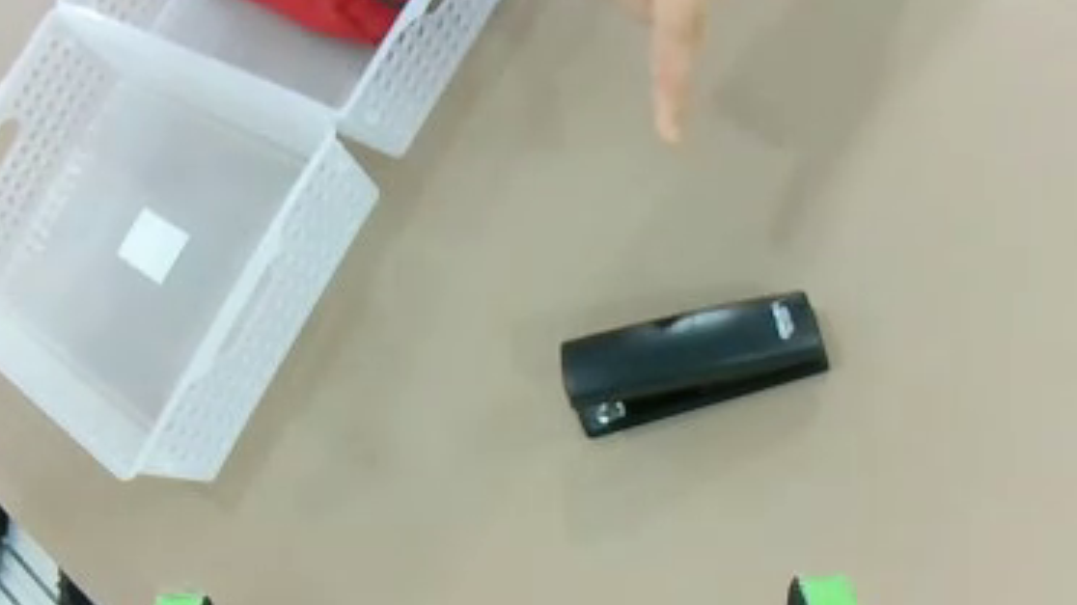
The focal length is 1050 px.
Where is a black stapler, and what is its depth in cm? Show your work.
Position in the image: (696, 363)
Opposite edges: (565, 394), (818, 322)
Apparent size = sqrt((818 - 565)^2 + (394 - 322)^2) = 263 px
Physical size ≈ 11.5 cm
Depth = focal length * physical size / apparent size = 1050 * 11.5 / 263 = 45.9 cm
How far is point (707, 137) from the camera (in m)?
0.525
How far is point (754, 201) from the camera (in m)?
0.504
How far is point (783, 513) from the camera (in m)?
0.452
